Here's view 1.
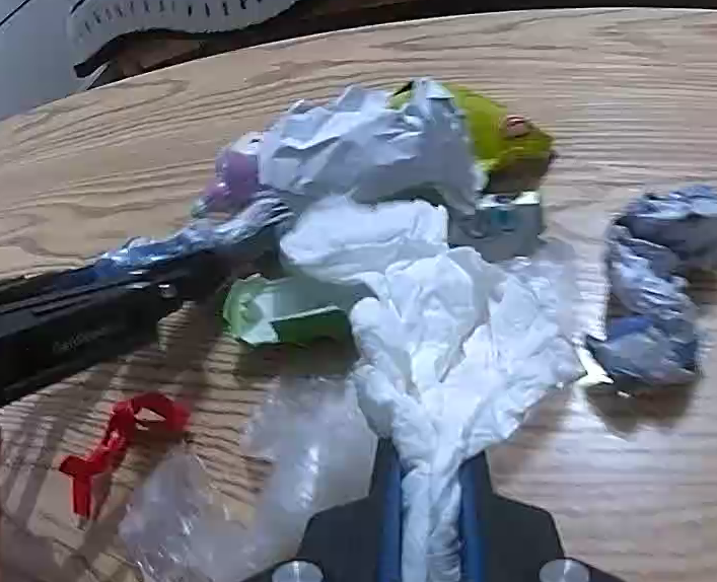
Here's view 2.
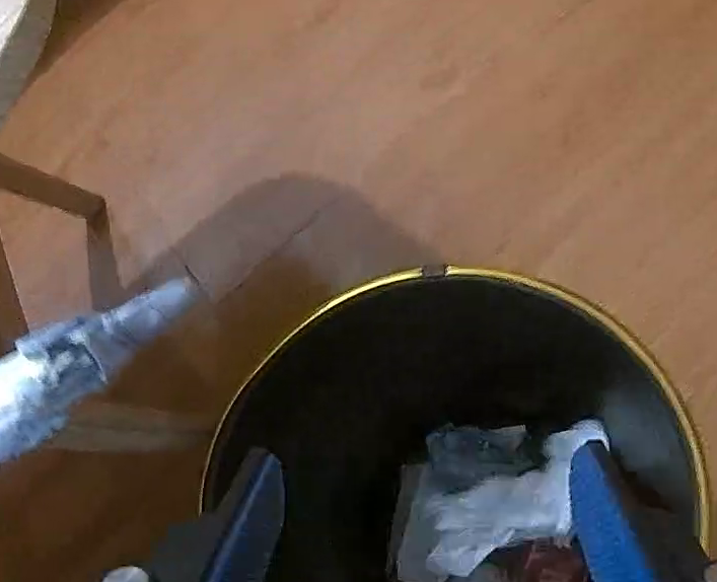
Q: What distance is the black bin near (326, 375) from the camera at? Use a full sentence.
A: From the lens, the black bin near (326, 375) is about 356 mm away.
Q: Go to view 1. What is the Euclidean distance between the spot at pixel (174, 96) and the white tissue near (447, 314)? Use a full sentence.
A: The vector from the spot at pixel (174, 96) to the white tissue near (447, 314) has a length of 399 mm.
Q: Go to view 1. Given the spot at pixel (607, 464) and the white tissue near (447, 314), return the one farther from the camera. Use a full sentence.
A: For the spot at pixel (607, 464) versus the white tissue near (447, 314), the deeper object is the spot at pixel (607, 464).
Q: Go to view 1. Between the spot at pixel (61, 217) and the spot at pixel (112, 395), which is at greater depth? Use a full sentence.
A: Between the spot at pixel (61, 217) and the spot at pixel (112, 395), the more distant from the lens is the spot at pixel (61, 217).
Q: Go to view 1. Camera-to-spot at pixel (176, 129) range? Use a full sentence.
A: Measured from the camera, the spot at pixel (176, 129) is 417 mm away.
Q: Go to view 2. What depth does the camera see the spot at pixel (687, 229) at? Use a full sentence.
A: From the lens, the spot at pixel (687, 229) is about 523 mm away.
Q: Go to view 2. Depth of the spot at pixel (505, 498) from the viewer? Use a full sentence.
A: Relative to the camera, the spot at pixel (505, 498) sits at a depth of 412 mm.
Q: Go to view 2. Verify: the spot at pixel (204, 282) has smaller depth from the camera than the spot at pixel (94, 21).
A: yes
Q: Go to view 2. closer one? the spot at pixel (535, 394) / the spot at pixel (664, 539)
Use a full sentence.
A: In the comparison between the spot at pixel (535, 394) and the spot at pixel (664, 539), the closer to the camera is the spot at pixel (664, 539).
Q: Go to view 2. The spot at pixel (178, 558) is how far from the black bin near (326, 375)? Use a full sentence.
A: The black bin near (326, 375) and the spot at pixel (178, 558) sit about 274 mm from each other.
